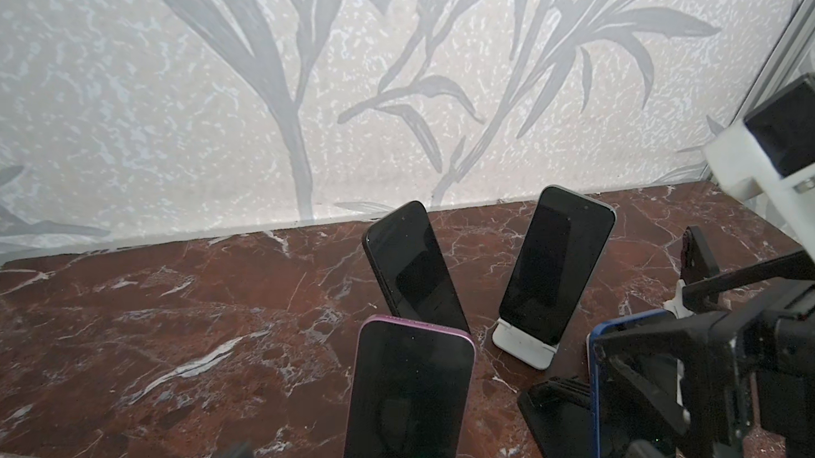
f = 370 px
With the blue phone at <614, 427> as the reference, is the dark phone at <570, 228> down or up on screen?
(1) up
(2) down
(1) up
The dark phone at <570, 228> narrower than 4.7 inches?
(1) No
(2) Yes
(2) Yes
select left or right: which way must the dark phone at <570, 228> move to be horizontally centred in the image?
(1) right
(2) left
(2) left
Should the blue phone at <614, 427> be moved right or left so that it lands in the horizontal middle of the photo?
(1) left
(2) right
(1) left
